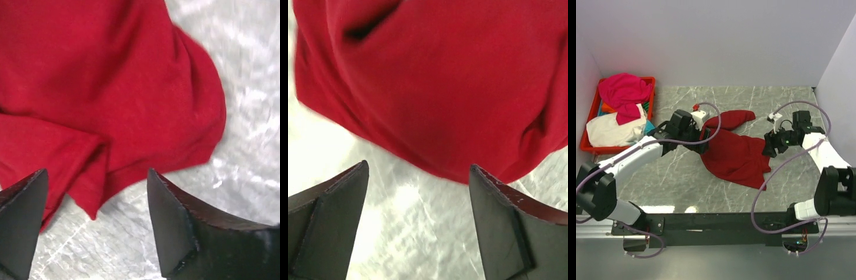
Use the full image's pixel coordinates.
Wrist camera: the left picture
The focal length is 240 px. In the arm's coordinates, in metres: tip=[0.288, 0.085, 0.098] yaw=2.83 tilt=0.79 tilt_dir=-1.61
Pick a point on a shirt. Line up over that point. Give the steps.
Shirt: pixel (88, 195)
Where the gripper would land: (121, 154)
Offset right in the picture ≈ -0.028 m
Offset up in the picture ≈ -0.036 m
Picture right, in the arm's axes = (cos(yaw), sin(yaw)) = (cos(2.83), sin(2.83)) = (-0.952, 0.307)
Picture up, in the arm's axes = (-sin(yaw), cos(yaw)) = (-0.307, -0.952)
Move = offset right · picture right + offset up · picture up = -0.028 · (-0.952, 0.307) + (-0.036) · (-0.307, -0.952) = (0.038, 0.026) m
Target = tip + move = (0.288, 0.085) + (0.038, 0.026) = (0.326, 0.111) m
Distance to move = √(0.038² + 0.026²) = 0.046 m
Lined up before moving (within 0.02 m)? 0.046 ≥ 0.02, so no
